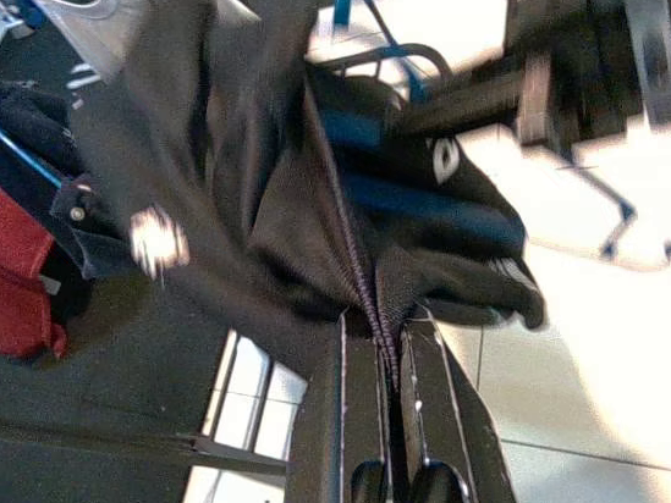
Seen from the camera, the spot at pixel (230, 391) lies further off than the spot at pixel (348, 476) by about 111.1 cm.
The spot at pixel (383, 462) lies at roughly 6.7 cm from the camera.
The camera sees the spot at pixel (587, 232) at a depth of 92.5 cm.
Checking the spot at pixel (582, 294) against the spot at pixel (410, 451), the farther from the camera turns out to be the spot at pixel (582, 294).
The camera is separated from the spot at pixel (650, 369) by 78.6 cm.
